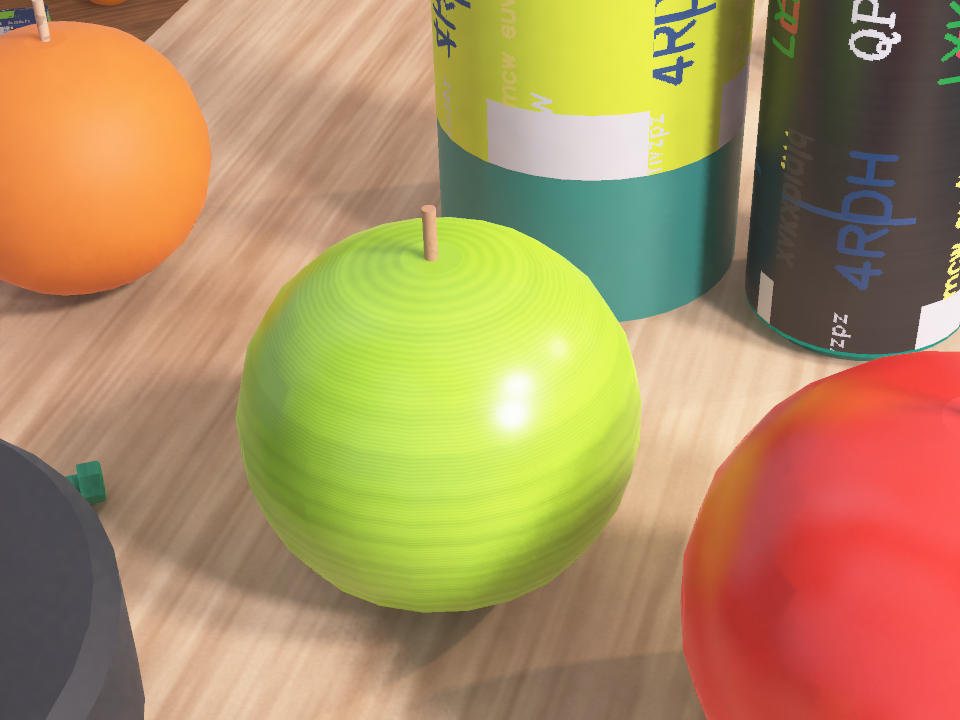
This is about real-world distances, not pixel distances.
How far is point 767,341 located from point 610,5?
3.60 inches

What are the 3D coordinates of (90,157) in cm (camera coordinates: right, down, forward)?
(-8.9, -4.6, 36.8)

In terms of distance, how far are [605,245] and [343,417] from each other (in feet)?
0.40

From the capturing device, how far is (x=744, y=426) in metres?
0.36

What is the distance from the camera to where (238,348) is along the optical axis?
0.39 metres

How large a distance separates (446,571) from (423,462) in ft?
0.07

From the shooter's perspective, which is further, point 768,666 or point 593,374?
point 593,374

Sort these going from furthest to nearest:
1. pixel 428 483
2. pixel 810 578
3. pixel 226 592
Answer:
pixel 226 592 → pixel 428 483 → pixel 810 578

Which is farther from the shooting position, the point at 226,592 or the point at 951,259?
the point at 951,259

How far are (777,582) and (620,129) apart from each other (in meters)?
0.15

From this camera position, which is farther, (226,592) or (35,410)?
(35,410)

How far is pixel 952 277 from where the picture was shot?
1.195 feet

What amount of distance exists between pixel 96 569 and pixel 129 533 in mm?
58

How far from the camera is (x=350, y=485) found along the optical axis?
10.84 inches

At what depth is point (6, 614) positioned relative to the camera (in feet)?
0.88

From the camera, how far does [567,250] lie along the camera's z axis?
1.247 ft

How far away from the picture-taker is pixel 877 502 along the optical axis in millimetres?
229

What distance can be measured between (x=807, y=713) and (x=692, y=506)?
0.11 meters

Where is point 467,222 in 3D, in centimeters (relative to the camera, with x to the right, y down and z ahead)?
(-0.2, -2.6, 30.2)

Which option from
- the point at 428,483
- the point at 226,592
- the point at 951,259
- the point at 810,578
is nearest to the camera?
the point at 810,578

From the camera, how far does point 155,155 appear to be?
0.38m

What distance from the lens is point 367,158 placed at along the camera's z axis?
1.508 ft

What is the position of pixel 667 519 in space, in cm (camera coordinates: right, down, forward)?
(3.9, 3.3, 33.5)
